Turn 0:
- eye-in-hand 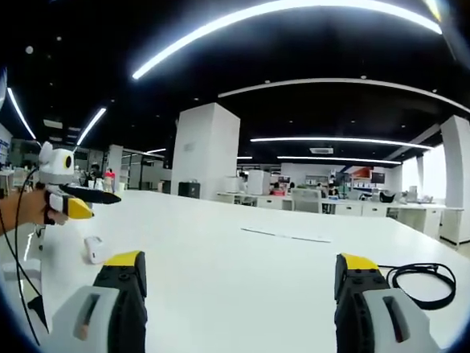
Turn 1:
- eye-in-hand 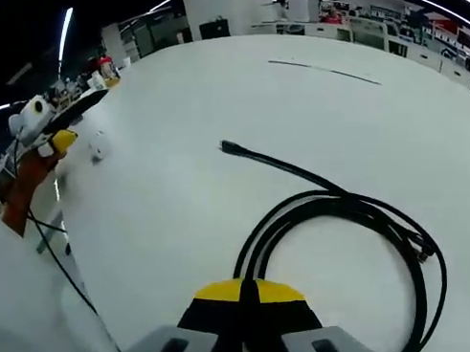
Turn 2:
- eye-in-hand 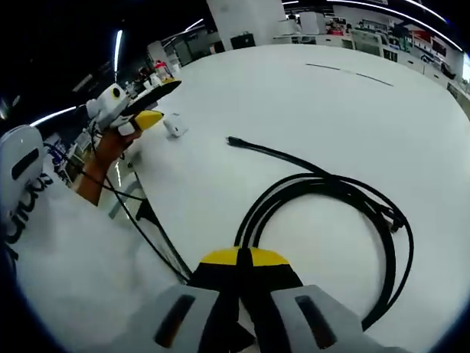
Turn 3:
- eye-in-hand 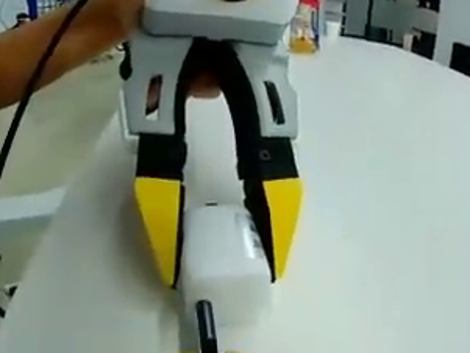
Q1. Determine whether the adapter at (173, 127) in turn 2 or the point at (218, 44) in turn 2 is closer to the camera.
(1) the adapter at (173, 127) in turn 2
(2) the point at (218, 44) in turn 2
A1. 1

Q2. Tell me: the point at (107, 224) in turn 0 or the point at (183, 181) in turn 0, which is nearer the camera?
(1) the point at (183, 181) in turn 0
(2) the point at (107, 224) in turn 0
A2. 2

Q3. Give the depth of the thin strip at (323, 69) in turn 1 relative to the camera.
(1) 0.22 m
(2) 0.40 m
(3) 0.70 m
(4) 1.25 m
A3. 2

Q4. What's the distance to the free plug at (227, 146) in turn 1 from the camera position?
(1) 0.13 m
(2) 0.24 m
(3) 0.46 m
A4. 2

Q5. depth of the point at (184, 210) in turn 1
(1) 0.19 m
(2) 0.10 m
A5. 1

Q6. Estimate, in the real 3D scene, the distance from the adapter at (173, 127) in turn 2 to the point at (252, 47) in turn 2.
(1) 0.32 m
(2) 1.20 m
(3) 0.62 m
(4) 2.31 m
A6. 2

